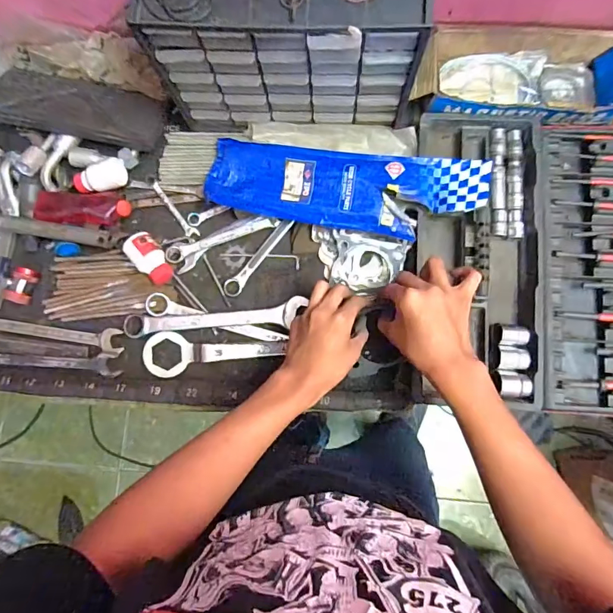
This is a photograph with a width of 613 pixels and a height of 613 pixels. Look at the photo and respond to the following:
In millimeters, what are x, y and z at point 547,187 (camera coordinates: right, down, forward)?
(317, -158, 558)

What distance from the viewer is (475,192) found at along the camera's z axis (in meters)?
0.53

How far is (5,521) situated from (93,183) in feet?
3.76

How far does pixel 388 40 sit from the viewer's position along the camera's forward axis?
0.42 meters

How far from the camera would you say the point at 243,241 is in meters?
0.59

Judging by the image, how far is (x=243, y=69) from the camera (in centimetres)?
46.8

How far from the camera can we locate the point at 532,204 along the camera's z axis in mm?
558

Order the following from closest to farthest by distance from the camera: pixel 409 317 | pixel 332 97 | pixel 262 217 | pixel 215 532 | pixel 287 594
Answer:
pixel 287 594 → pixel 215 532 → pixel 409 317 → pixel 332 97 → pixel 262 217

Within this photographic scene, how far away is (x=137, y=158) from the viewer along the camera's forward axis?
591mm

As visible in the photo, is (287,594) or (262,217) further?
(262,217)

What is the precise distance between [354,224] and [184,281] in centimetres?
24.7

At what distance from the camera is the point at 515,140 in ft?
1.88

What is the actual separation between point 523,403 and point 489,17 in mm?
500

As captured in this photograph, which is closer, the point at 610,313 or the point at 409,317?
the point at 409,317

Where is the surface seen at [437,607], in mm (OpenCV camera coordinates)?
(75, 173, 251)

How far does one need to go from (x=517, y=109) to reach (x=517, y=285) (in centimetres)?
23.1

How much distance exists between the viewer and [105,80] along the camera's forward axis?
579 millimetres

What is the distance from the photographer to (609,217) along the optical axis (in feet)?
1.80

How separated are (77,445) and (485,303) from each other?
1.27 meters

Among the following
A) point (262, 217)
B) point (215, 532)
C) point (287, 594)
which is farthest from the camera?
point (262, 217)

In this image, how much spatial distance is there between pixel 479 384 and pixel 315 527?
0.685ft

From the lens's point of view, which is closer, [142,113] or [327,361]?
[327,361]

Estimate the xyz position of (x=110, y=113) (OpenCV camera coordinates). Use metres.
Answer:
(-0.274, -0.269, 0.571)
